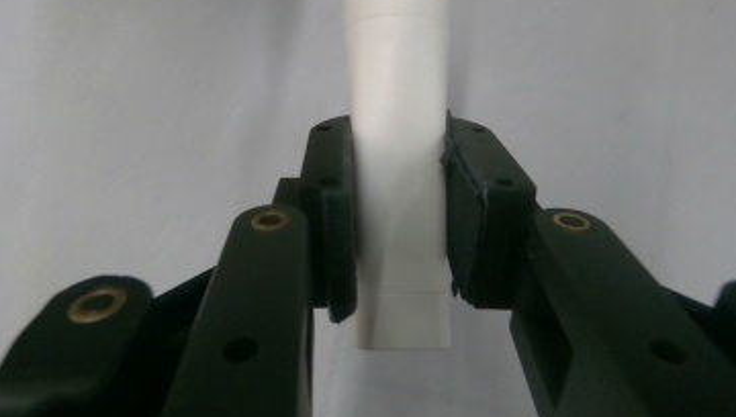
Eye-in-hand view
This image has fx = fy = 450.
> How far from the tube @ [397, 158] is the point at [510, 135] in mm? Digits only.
75
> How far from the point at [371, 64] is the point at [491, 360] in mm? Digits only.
97
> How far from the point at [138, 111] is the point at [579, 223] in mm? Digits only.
141
